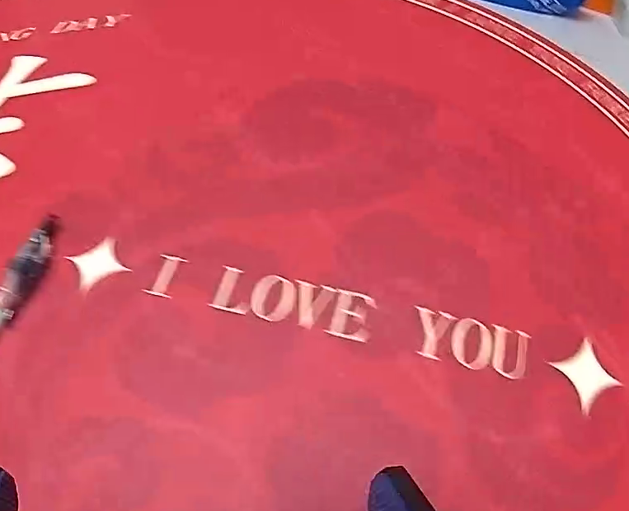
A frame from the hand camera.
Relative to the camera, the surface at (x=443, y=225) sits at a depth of 19.9cm.
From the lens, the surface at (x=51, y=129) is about 25.5cm away.
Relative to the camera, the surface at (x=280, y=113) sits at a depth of 24.4cm.
